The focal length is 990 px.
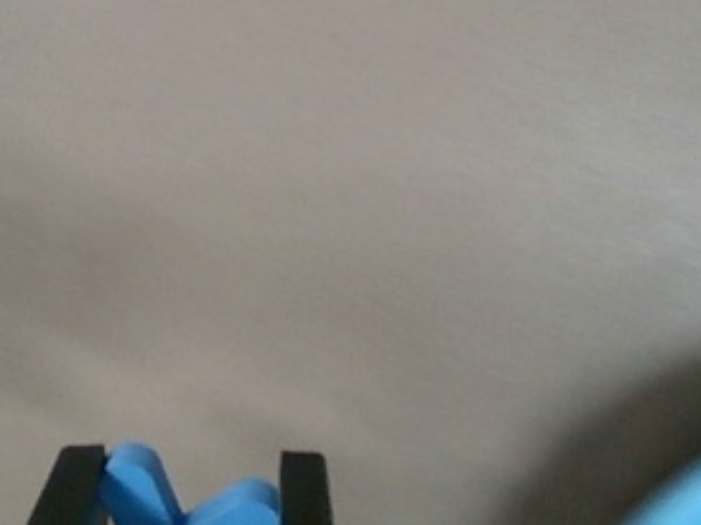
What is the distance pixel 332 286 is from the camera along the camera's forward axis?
0.227 metres

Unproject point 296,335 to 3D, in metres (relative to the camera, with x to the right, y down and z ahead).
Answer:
(-0.013, 0.016, 0.228)

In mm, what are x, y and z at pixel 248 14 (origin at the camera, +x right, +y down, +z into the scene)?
(-22, -54, 211)

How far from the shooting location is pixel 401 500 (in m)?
0.240

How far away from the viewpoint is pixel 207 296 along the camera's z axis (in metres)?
0.224

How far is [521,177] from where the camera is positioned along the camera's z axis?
0.741ft

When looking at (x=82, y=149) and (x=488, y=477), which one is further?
(x=488, y=477)

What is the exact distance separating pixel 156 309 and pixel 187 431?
3.0cm

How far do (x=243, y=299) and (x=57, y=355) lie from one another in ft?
0.146

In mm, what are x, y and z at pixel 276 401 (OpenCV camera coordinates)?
(-17, 32, 232)

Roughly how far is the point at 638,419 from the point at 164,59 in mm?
137

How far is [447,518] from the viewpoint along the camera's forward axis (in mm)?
242

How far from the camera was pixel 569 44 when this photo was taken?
0.220 metres

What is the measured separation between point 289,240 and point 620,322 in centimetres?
7.8

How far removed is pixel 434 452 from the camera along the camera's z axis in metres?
0.238

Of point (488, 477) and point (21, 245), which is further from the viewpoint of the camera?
point (488, 477)

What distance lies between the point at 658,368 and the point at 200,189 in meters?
0.114

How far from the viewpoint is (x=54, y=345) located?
0.732ft

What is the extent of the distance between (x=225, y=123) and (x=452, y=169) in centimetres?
5.2

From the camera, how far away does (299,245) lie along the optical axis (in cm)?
22.4
